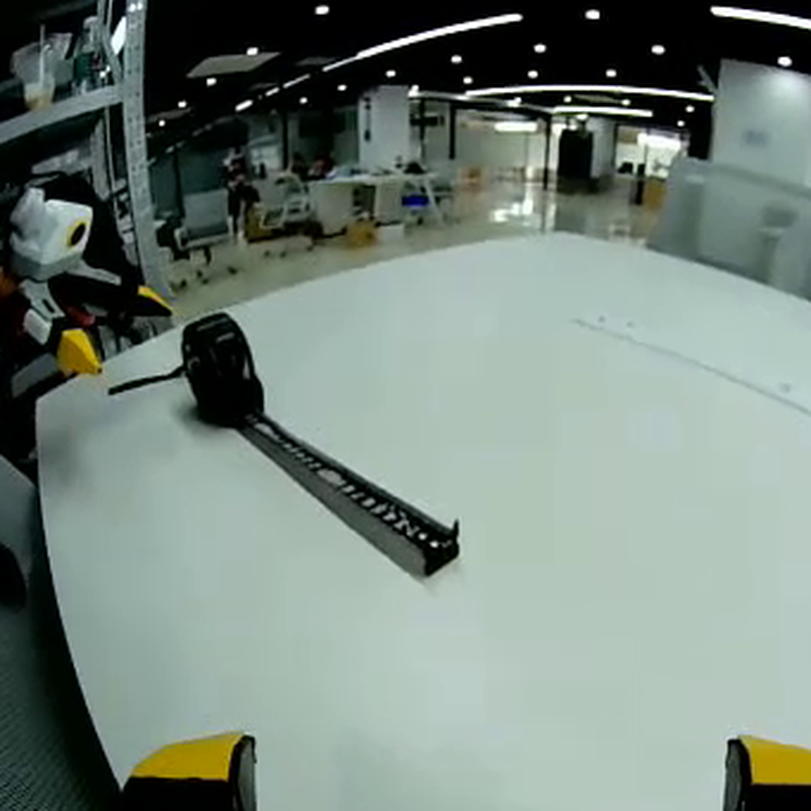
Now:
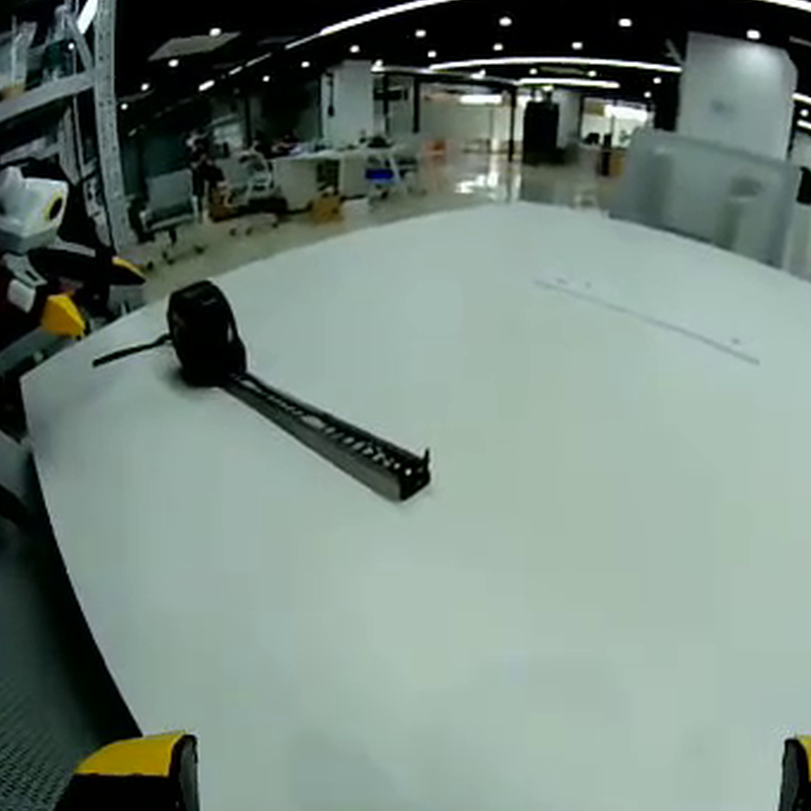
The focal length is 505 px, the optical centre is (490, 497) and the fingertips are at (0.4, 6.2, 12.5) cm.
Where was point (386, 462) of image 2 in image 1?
[410, 531]
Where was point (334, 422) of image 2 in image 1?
[353, 479]
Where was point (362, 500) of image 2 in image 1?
[383, 573]
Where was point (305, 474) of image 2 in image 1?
[322, 537]
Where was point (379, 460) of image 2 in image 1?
[402, 528]
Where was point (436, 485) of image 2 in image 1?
[464, 561]
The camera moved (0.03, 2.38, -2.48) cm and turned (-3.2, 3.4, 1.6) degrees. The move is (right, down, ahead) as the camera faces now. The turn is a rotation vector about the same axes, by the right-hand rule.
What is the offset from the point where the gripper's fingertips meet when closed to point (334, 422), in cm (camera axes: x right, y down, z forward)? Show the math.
Match in image 1: (353, 479)
Lens distortion: too large to triangulate
Estimated depth ≈ 32.8 cm
Right of the camera ≈ -10.6 cm
Down from the camera ≈ -5.1 cm
From the fingertips = (right, down, depth) - fingertips = (-10.6, -5.1, 32.8) - (0.4, 6.2, 12.5) = (-11.0, -11.3, 20.3) cm
Would closing now pinch that exact spot? no
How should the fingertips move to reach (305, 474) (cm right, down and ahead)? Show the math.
Match in image 1: (322, 537)
Lens distortion: small
Corrected for the turn = (322, 537) rotated by (3.2, -3.4, -1.6) degrees = (289, 514)
Shift in y = 514 - 474 = 40 px
Pixels from centre = 514 - 497 = 17 px
Depth = (focal length × move down - pixels from centre × move ahead) / shift = (505 × 2.38 - 17 × (-2.48)) / 40 = (1201.9 - (-42.16)) / 40 = 1244.06 / 40 = 31.1 cm
Right of the camera ≈ -11.9 cm
Down from the camera ≈ -1.5 cm
From the fingertips = (right, down, depth) - fingertips = (-11.9, -1.5, 31.1) - (0.4, 6.2, 12.5) = (-12.3, -7.7, 18.6) cm
Would closing now pinch that exact spot? no
